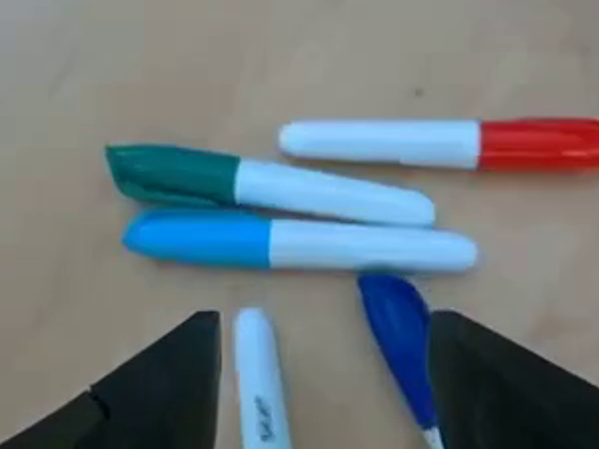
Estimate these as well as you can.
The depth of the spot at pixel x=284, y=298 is 168 mm.
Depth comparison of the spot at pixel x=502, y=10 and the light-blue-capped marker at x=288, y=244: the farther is the spot at pixel x=502, y=10.
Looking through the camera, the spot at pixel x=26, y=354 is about 166 mm away.
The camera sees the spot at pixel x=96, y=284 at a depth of 171 mm.
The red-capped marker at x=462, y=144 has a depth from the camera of 167 mm.
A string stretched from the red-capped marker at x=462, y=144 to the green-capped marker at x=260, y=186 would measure 52 mm.
